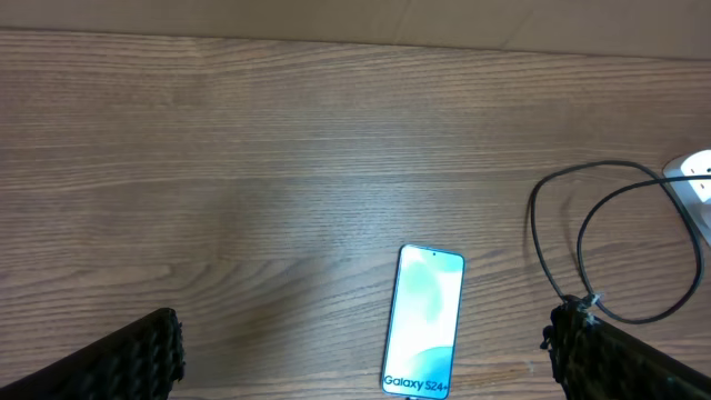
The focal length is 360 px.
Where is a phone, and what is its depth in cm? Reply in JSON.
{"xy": [418, 362], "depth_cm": 38.6}
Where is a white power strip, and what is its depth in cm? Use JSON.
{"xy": [690, 166], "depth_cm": 45.5}
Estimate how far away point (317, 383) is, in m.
0.374
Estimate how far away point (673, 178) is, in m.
0.462
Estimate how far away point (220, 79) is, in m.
0.404
